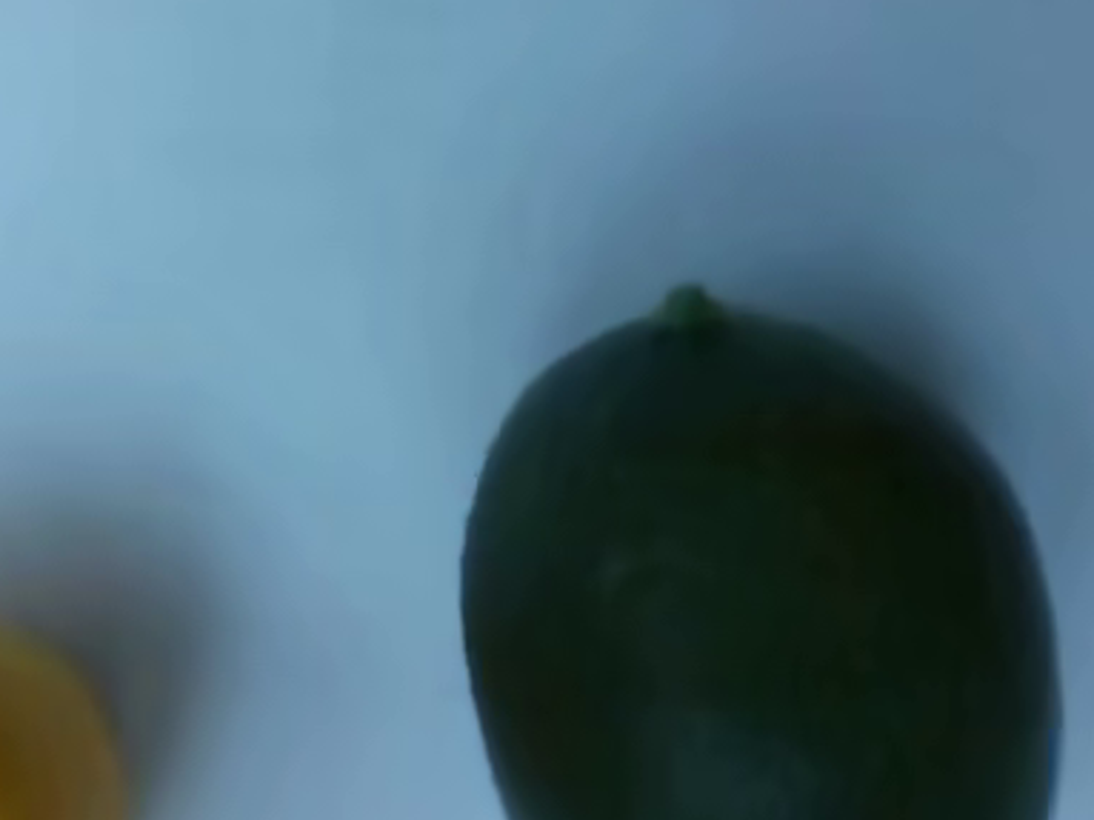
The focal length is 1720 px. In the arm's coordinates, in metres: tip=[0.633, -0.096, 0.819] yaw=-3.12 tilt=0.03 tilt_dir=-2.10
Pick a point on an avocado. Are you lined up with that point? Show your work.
Avocado: pixel (758, 647)
Spot straight below the gripper: (539, 506)
Error right in the image ≈ 0.018 m
Error up in the image ≈ -0.006 m
Image right, in the arm's axes = (cos(yaw), sin(yaw)) = (cos(-3.12), sin(-3.12)) = (-1.000, -0.022)
Image up, in the arm's axes = (-sin(yaw), cos(yaw)) = (0.022, -1.000)
Move = error right × image right + error up × image up = 0.018 × (-1.000, -0.022) + (-0.006) × (0.022, -1.000) = (-0.018, 0.006) m
Goal = tip + move = (0.633, -0.096) + (-0.018, 0.006) = (0.615, -0.090) m
Distance to move = √((-0.018)² + 0.006²) = 0.019 m
Lined up (within 0.02 m)? 0.019 < 0.02, so yes
